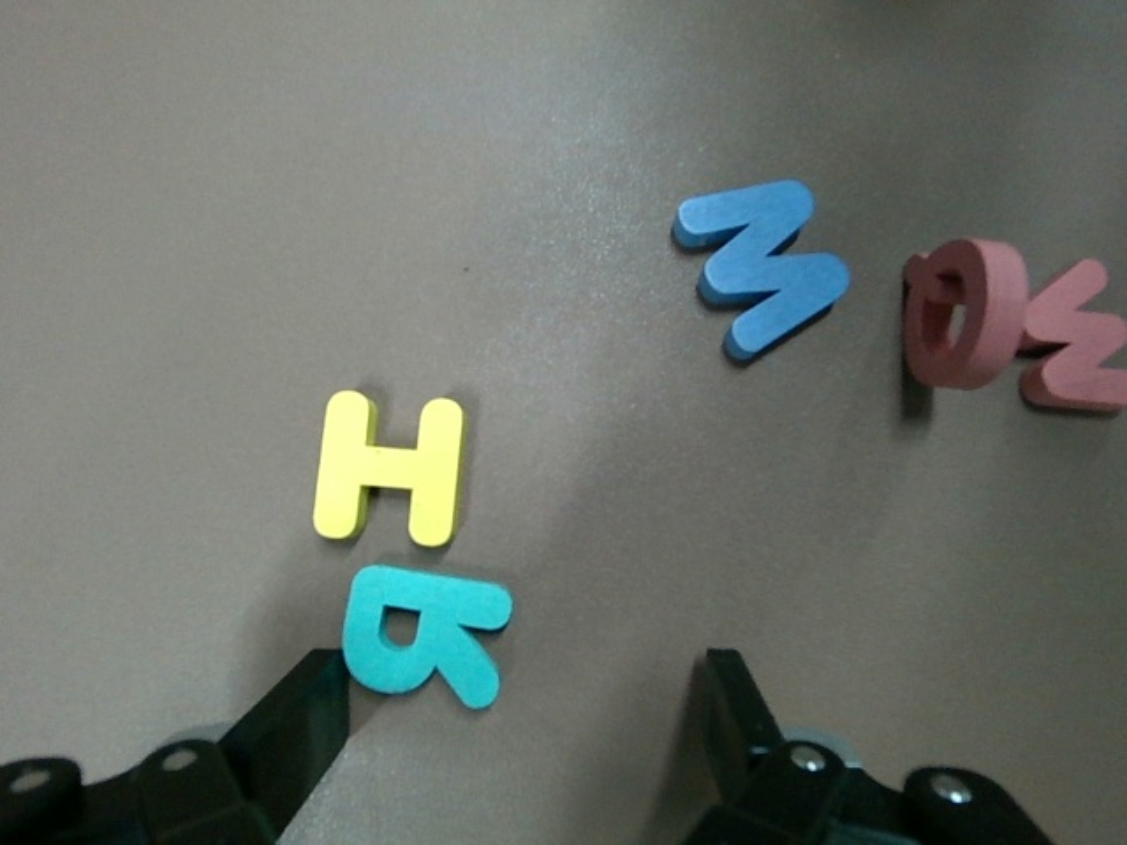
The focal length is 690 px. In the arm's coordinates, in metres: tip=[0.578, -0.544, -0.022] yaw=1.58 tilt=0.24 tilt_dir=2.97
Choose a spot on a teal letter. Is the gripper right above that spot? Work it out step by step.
Teal letter: at (421, 632)
Where the gripper would land: (526, 688)
Gap right in the image: about -0.022 m
Gap up in the image: about 0.016 m
Image right, in the arm's axes = (cos(yaw), sin(yaw)) = (cos(1.58), sin(1.58)) = (-0.009, 1.000)
Image up, in the arm's axes = (-sin(yaw), cos(yaw)) = (-1.000, -0.009)
Move = gap right * image right + gap up * image up = -0.022 * (-0.009, 1.000) + 0.016 * (-1.000, -0.009) = (-0.016, -0.022) m
Target = tip + move = (0.578, -0.544) + (-0.016, -0.022) = (0.562, -0.566) m
Length of the move = sqrt((-0.016)^2 + (-0.022)^2) = 0.027 m
Lined up (within 0.02 m)? 0.027 >= 0.02, so no
